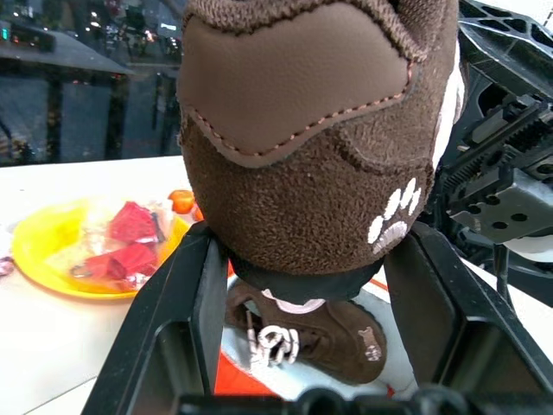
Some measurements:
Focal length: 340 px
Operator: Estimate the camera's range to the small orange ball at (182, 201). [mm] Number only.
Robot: 531
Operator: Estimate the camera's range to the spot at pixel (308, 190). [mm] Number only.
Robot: 63
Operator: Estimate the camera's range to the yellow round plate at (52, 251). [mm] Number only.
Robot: 371
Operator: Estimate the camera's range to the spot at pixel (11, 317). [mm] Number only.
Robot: 303
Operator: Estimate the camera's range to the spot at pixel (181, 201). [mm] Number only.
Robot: 530
